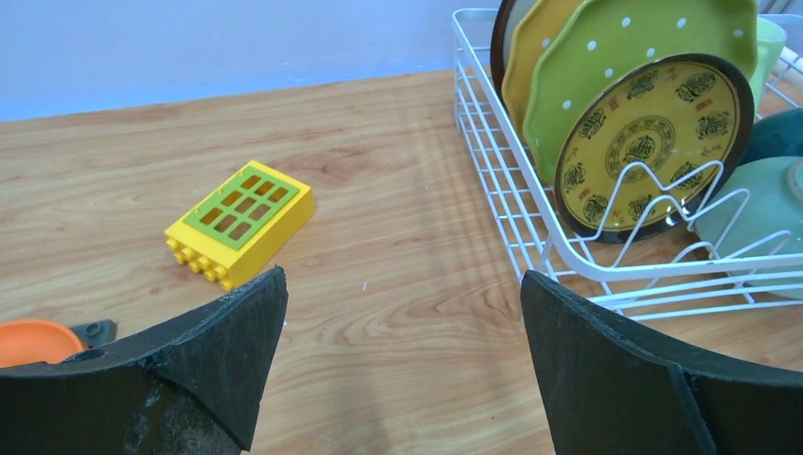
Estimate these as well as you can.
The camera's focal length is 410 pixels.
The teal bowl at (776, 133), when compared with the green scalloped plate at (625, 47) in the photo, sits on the right.
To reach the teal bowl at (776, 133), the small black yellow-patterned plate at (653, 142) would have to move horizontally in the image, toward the right.
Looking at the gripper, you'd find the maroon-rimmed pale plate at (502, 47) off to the right in this shot.
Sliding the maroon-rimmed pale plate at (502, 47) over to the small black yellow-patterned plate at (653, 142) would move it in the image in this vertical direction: down.
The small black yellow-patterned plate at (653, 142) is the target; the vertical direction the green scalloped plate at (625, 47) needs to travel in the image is down.
